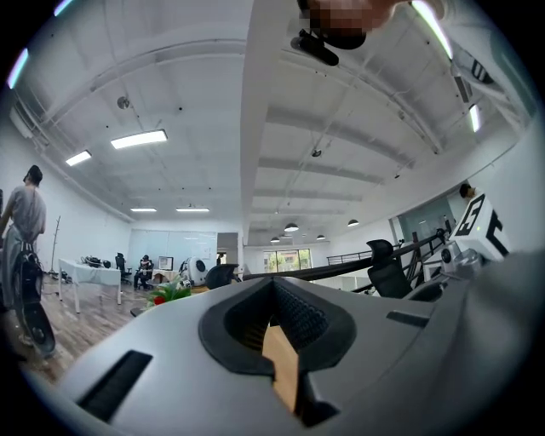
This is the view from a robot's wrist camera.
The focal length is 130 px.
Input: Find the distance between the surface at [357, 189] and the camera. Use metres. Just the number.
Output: 5.266
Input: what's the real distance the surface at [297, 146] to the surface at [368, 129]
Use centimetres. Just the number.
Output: 189.2
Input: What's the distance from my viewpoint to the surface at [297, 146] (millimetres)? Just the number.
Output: 3087
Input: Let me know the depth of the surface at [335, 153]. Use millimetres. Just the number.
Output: 3327
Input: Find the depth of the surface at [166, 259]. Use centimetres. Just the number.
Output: 385.7
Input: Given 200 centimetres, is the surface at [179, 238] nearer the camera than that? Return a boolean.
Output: false
